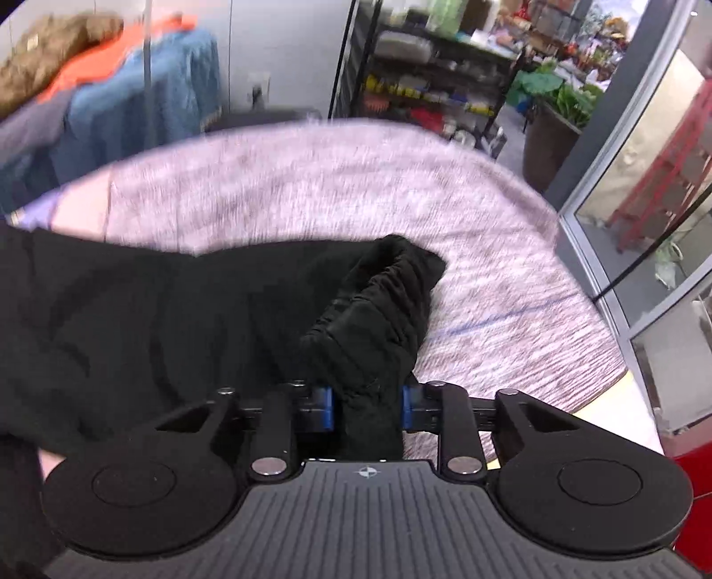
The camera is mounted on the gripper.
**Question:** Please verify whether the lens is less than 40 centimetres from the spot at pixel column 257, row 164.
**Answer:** Yes

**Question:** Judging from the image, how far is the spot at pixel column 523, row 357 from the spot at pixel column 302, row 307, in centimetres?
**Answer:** I'd say 12.4 centimetres.

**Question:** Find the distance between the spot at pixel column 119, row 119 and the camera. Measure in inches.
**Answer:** 17.6 inches, roughly.

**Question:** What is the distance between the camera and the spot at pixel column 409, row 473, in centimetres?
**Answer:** The camera is 5.4 centimetres from the spot at pixel column 409, row 473.

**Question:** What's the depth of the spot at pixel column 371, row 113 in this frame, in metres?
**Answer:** Depth: 0.590 metres.

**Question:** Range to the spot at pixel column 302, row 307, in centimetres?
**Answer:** About 17.4 centimetres from the camera.

